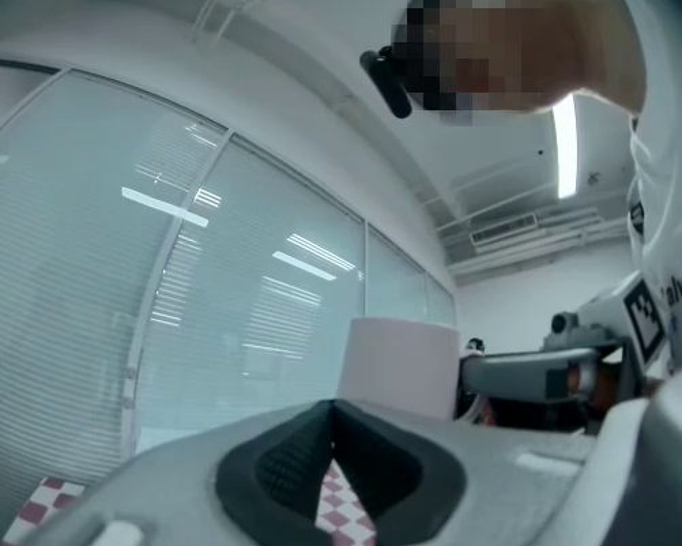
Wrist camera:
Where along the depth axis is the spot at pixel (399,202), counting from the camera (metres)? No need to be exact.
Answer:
2.65
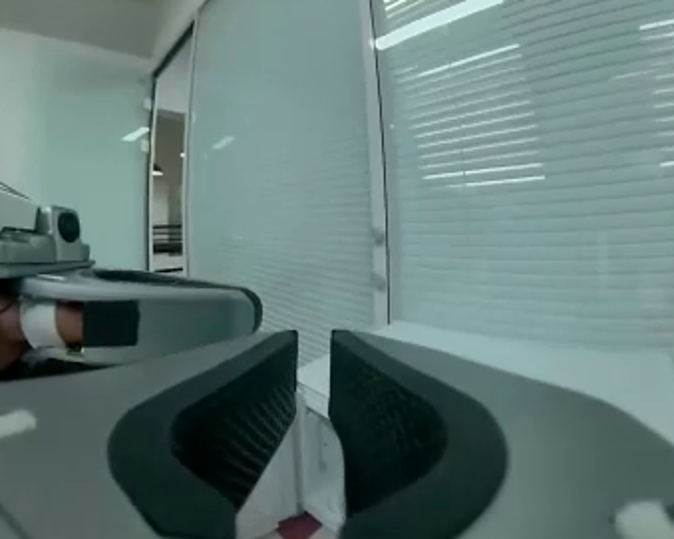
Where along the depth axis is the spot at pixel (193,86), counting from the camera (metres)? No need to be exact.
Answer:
1.42
